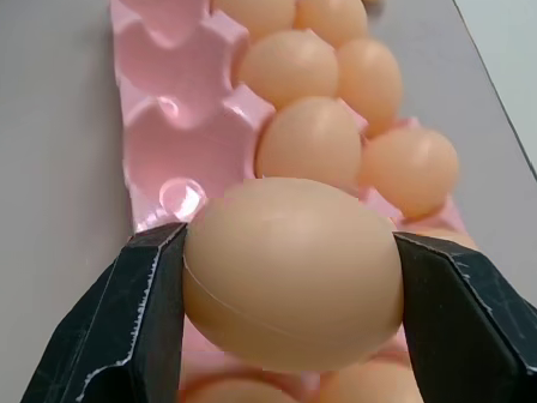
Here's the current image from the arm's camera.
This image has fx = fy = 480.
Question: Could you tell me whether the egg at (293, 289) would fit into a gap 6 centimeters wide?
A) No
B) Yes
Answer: B

